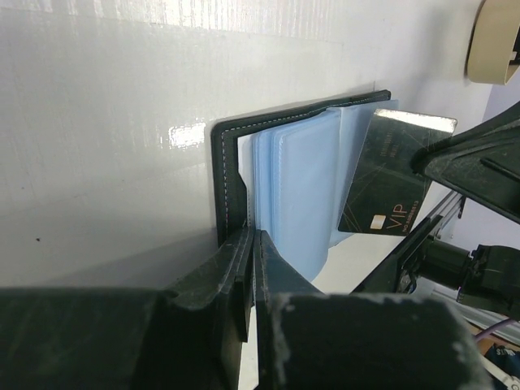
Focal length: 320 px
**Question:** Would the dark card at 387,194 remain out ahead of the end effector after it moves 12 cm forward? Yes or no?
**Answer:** No

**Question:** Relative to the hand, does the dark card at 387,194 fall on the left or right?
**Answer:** Should be right.

